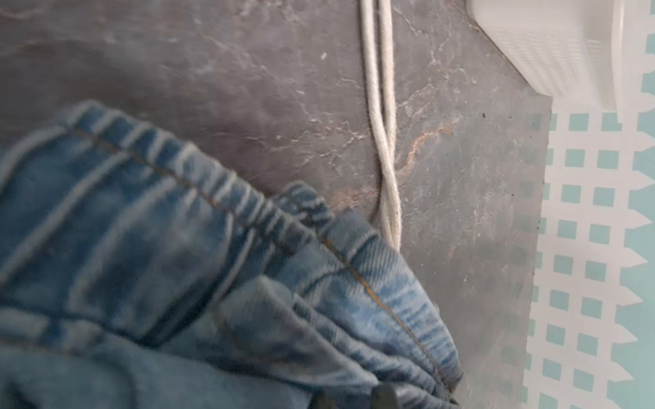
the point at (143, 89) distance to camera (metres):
0.11
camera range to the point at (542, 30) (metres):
0.26
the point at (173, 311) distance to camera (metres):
0.09
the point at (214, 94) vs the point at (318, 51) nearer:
point at (214, 94)
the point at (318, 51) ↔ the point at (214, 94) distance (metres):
0.05
